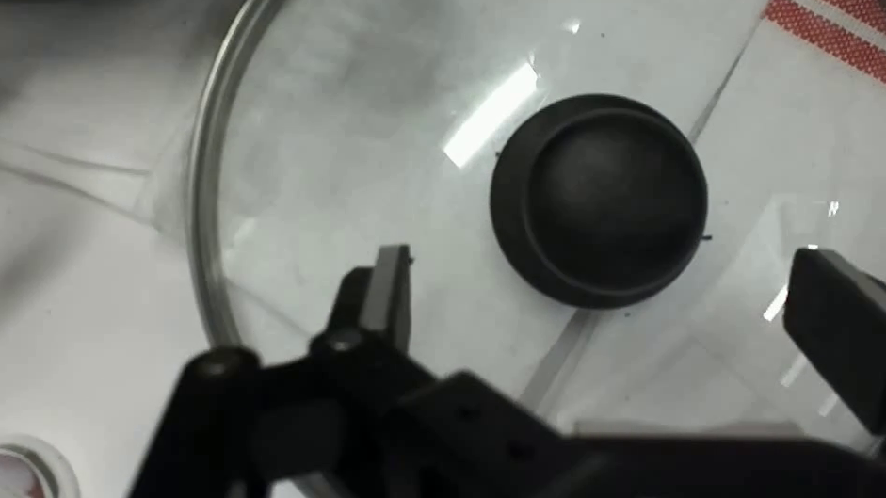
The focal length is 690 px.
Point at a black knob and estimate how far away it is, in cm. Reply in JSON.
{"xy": [597, 183], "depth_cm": 19.5}
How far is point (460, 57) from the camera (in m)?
0.234
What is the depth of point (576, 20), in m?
0.233
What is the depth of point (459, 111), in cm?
23.4
